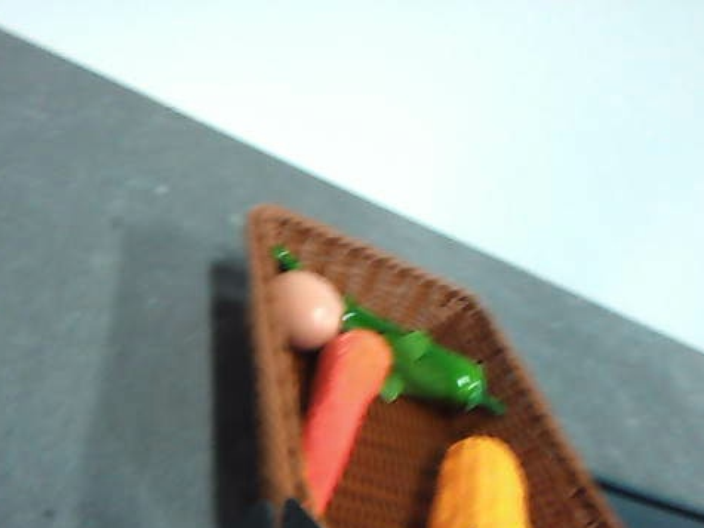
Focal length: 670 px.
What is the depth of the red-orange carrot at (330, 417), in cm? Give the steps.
Physical size ≈ 2.8 cm
Edge pixels: (309, 408), (359, 430)
Size in the image = sqrt((359 - 309)^2 + (430 - 408)^2) = 55 px
Depth = focal length * physical size / size in the image = 670 * 2.8 / 55 = 34.1 cm
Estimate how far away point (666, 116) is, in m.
0.756
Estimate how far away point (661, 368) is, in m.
0.823
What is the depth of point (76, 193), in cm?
46.8
